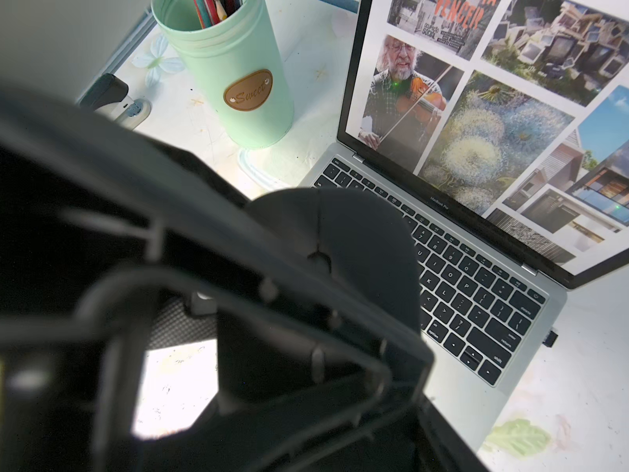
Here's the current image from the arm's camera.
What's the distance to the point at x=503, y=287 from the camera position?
0.281 m
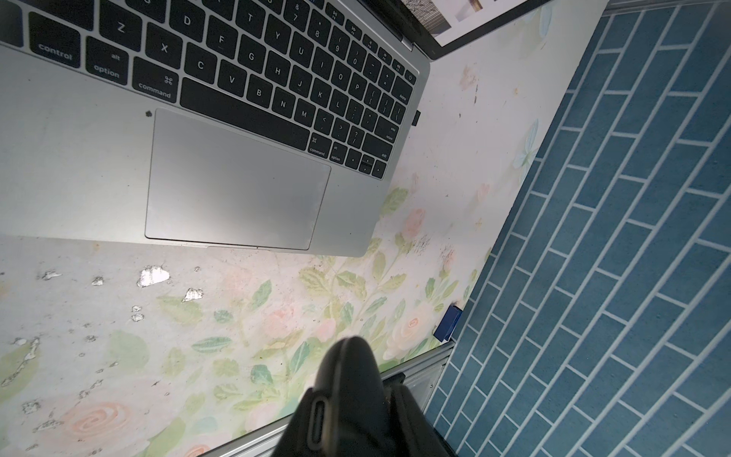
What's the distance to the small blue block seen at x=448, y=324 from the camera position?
0.595 m
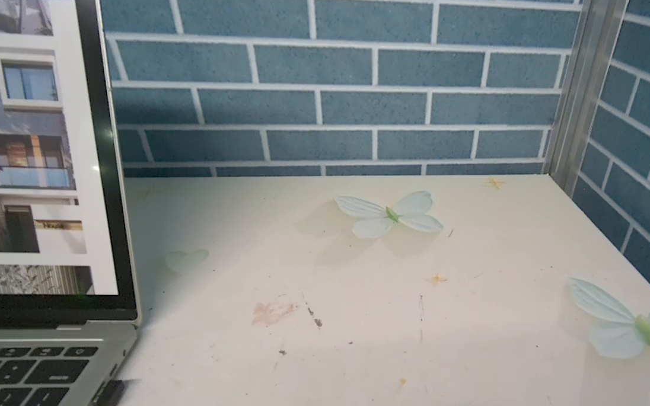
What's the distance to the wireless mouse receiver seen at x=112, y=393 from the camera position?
0.241 m
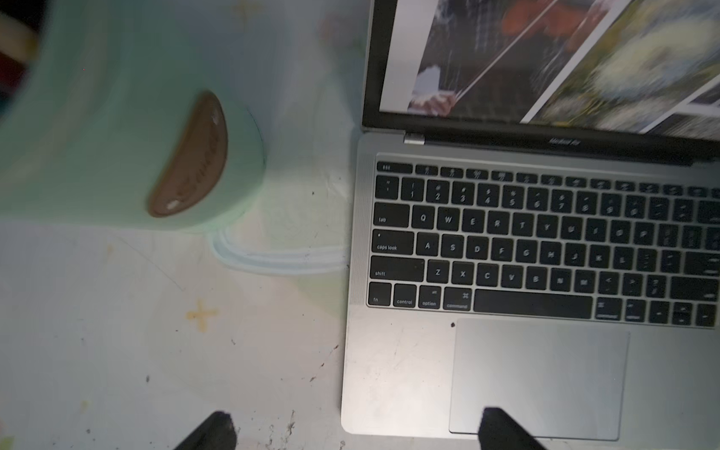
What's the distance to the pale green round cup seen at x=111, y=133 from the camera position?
0.086 m
